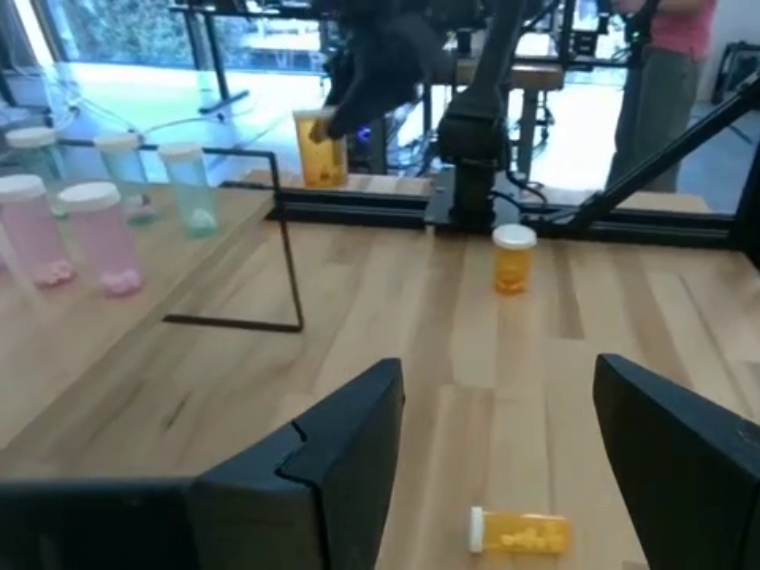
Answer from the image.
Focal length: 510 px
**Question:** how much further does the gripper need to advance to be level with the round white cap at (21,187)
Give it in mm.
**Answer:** 178

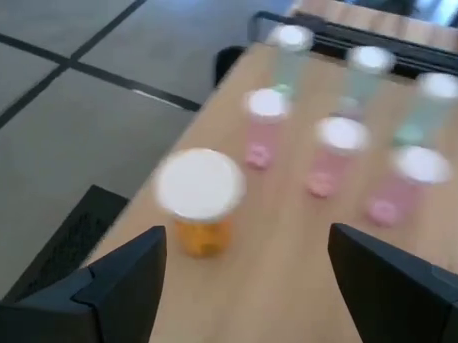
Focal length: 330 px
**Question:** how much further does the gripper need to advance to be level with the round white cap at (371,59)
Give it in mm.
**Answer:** 160

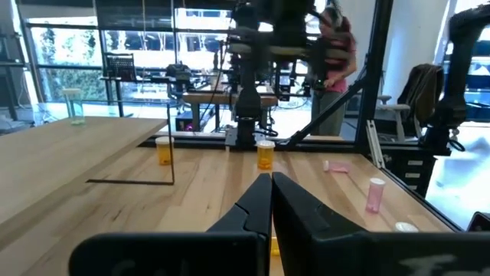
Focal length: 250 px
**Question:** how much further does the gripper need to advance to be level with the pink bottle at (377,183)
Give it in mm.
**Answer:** 297

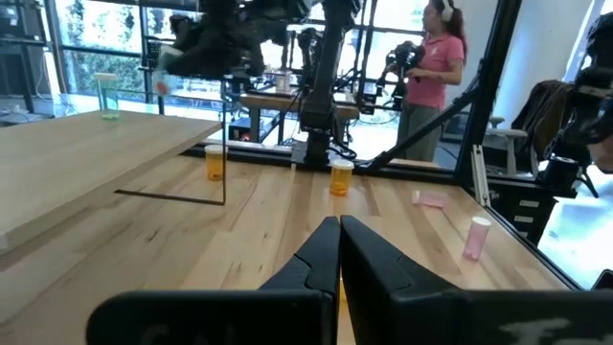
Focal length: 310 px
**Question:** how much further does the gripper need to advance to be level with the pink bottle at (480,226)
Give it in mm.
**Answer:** 295

